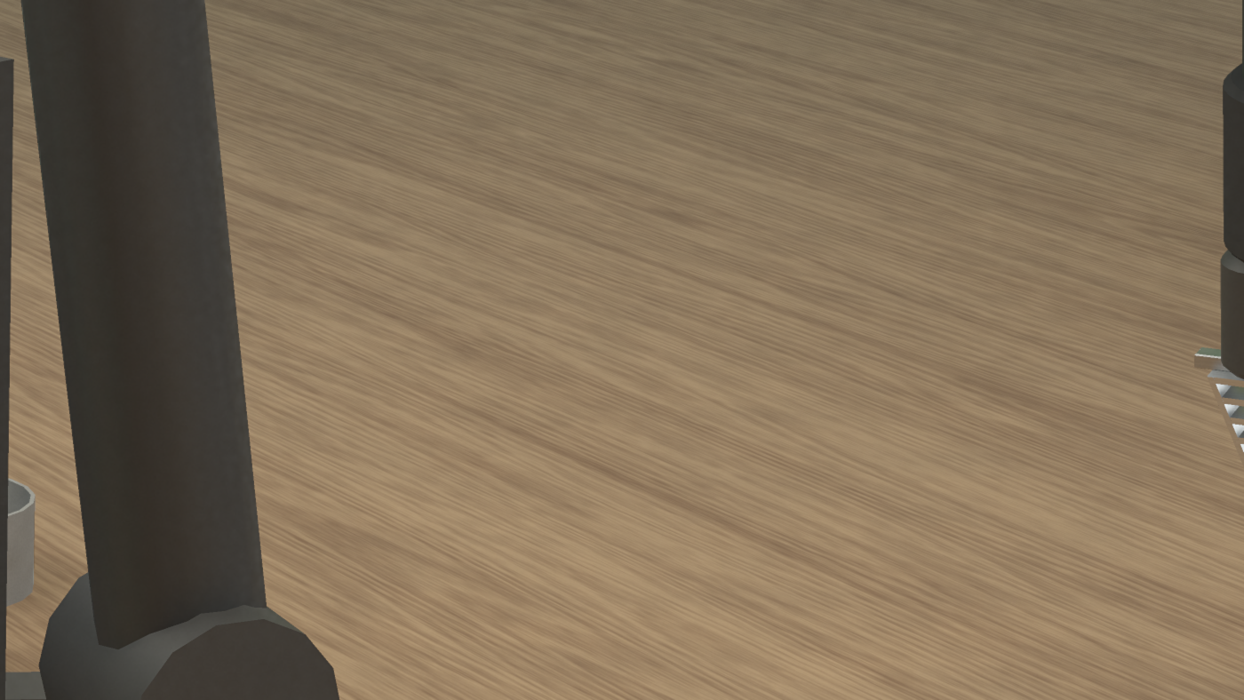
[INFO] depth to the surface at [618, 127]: 2.94 m
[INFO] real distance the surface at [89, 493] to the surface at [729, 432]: 0.92 m
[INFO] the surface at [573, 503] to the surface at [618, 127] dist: 0.99 m
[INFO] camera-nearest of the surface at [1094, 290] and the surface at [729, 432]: the surface at [729, 432]
